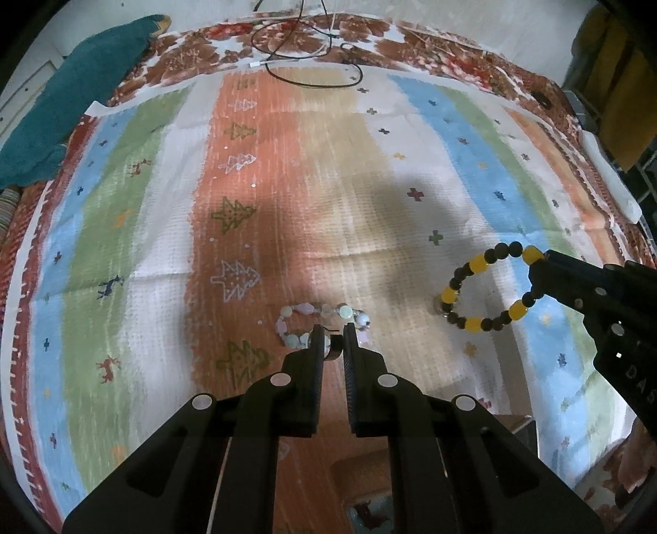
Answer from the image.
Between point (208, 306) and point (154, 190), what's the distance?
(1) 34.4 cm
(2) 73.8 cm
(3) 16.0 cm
(3) 16.0 cm
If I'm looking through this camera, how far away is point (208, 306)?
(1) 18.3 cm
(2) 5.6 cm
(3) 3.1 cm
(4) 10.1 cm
(1) 18.3 cm
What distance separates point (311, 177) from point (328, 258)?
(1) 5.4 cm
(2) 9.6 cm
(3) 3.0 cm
(2) 9.6 cm
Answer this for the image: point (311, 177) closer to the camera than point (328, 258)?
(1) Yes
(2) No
(2) No
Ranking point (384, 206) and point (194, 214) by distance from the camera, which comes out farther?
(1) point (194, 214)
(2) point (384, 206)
(2) point (384, 206)
